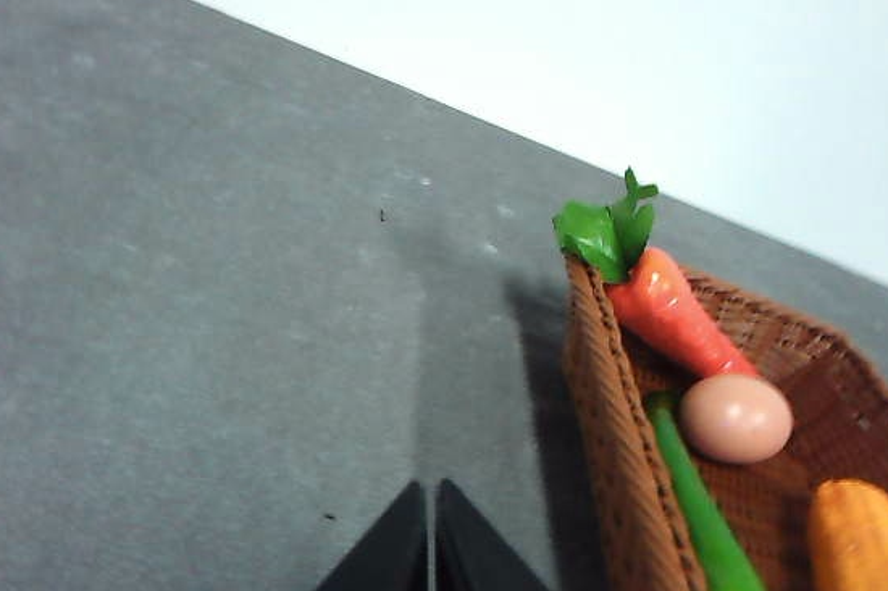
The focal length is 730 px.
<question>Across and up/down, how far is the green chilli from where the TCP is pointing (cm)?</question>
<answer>Translate 10.6 centimetres to the right and 10.1 centimetres down.</answer>
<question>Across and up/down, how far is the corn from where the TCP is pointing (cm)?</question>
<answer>Translate 16.7 centimetres to the right and 12.0 centimetres down.</answer>
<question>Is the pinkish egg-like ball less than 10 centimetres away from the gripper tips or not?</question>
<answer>no</answer>
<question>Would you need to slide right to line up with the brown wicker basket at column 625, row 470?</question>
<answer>yes</answer>
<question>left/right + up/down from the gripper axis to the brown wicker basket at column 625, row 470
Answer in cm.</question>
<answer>The sideways and vertical offset from the gripper's axis to the brown wicker basket at column 625, row 470 is 6.9 centimetres to the right and 7.1 centimetres down.</answer>
